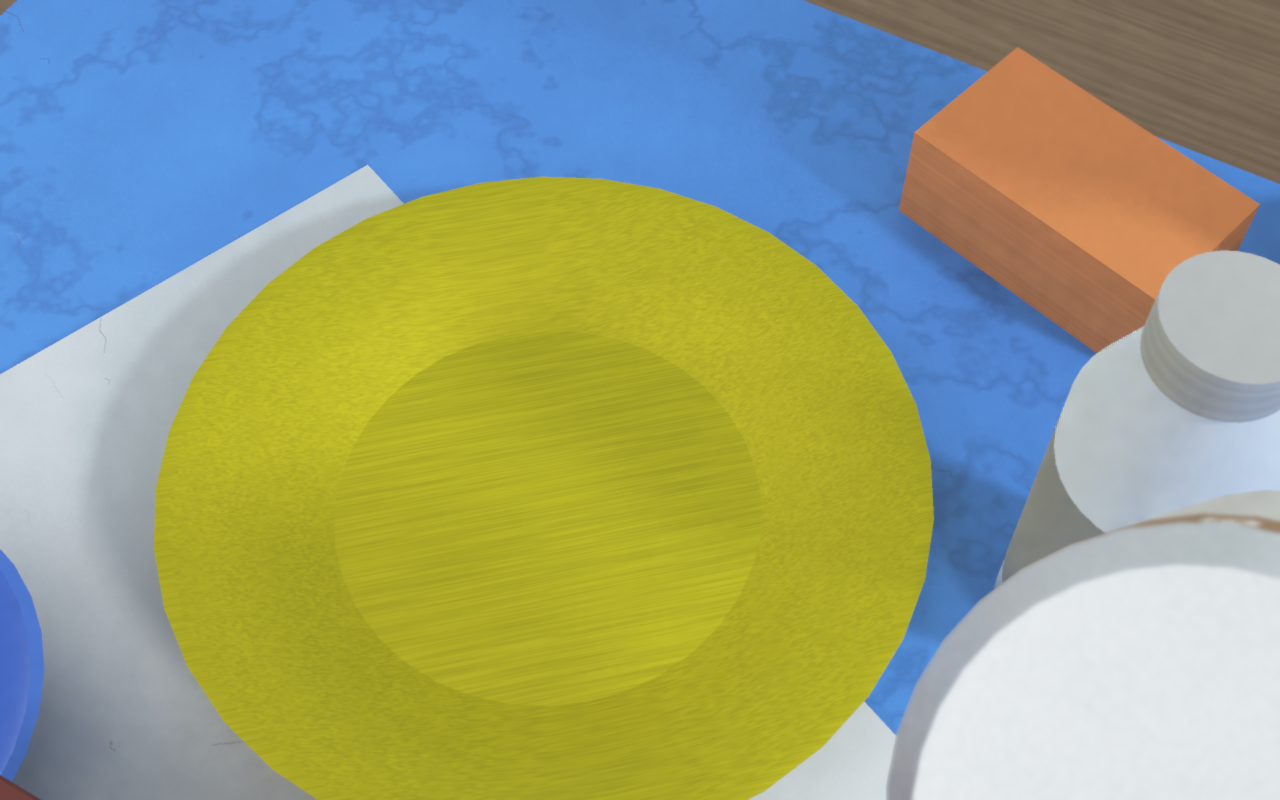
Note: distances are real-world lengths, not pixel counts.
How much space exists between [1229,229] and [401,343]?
0.719ft

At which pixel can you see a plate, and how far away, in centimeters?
[544,504], 42.4 centimeters

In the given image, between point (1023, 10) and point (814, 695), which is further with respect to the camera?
point (1023, 10)

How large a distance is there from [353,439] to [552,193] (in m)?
0.088

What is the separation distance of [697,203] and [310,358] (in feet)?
0.368

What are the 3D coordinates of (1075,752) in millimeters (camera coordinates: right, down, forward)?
(44, 36, 170)

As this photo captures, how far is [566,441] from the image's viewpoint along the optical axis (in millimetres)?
434

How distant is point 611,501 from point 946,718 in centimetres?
25.2

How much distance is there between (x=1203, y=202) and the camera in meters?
0.440

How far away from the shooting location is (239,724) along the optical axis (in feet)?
1.233

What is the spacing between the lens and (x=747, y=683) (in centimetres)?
39.0

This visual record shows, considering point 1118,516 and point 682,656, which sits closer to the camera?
point 1118,516

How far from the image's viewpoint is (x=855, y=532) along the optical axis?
0.409 metres

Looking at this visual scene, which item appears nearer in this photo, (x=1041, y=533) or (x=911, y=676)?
(x=1041, y=533)

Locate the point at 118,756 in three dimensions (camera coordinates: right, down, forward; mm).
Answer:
(-122, 84, 393)

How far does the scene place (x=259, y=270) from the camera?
470 millimetres

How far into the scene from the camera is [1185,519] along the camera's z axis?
17.6 cm

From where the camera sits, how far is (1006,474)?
43.4 centimetres
